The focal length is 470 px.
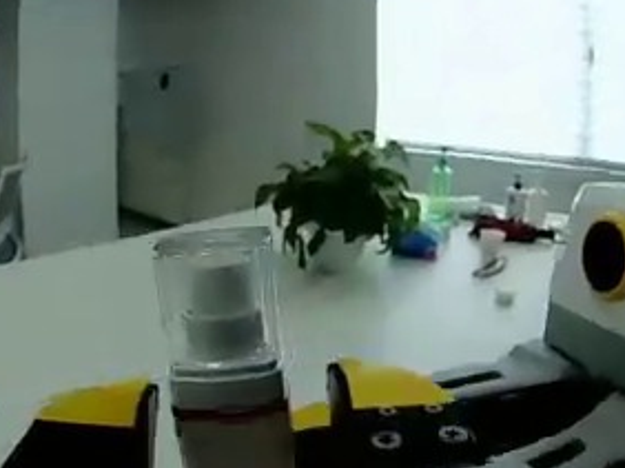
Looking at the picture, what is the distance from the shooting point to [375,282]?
1.12 m

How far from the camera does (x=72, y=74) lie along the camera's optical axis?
2.64 m

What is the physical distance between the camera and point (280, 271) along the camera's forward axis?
1169mm

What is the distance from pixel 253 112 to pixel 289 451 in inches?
125.59

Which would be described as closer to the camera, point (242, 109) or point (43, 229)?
point (43, 229)

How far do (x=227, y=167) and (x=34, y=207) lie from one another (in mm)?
1416

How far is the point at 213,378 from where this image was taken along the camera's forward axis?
0.10m

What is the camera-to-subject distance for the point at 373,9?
2.51m

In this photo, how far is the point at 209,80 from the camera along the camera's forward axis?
330.5 centimetres

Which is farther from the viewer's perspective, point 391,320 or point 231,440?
point 391,320

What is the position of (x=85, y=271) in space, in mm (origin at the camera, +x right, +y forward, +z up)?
(-546, 1050, -107)

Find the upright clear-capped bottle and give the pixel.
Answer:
(224, 375)

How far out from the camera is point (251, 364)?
10.6 centimetres

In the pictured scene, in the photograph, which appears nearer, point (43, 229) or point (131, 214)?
point (43, 229)

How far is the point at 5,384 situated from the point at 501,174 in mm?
2341

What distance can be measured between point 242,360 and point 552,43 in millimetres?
2496

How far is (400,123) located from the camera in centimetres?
264.1

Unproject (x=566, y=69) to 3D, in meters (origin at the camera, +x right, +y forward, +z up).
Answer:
(1.329, 2.036, 0.750)
